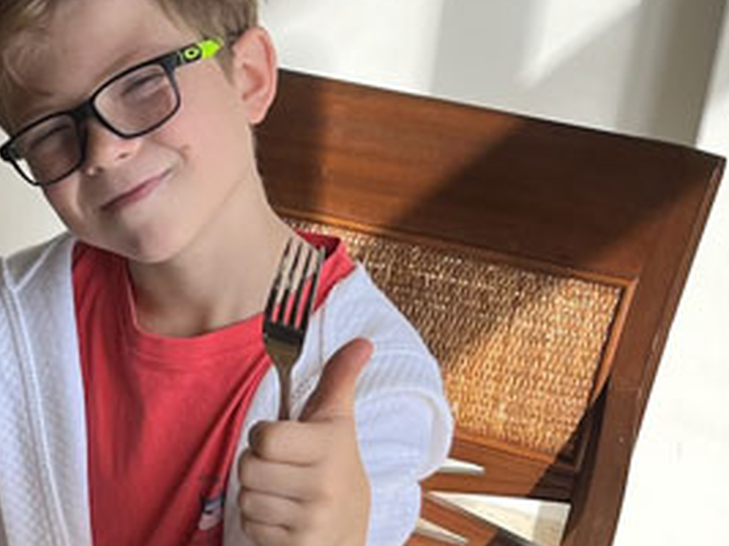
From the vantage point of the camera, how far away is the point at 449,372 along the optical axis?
1.54m

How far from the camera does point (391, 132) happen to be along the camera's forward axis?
5.03 ft

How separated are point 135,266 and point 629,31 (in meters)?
1.13

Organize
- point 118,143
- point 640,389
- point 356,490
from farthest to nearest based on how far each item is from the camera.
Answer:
point 640,389 > point 118,143 > point 356,490

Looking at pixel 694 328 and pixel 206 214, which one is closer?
pixel 206 214

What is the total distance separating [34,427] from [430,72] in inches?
48.3

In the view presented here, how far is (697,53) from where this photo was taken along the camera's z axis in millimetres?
2271

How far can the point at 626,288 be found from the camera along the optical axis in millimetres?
1469

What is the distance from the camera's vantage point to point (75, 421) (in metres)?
1.28

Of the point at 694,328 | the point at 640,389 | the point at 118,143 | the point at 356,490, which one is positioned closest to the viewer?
the point at 356,490

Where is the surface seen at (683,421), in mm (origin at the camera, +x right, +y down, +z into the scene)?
(405, 191, 2302)

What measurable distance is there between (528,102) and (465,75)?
92 mm

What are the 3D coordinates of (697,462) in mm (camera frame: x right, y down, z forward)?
(425, 244, 2318)

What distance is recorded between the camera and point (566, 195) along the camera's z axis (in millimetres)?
1493

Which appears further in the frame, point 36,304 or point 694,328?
point 694,328

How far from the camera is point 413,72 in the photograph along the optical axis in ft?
7.91

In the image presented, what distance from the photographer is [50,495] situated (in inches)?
50.2

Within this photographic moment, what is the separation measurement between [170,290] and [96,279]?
0.08m

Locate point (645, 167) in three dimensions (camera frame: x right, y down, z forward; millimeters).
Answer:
(227, -86, 1460)

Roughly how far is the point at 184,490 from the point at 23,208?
147 centimetres

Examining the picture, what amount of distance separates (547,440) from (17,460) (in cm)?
48

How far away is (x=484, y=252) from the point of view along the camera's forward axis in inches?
60.2

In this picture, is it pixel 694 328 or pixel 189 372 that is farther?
pixel 694 328
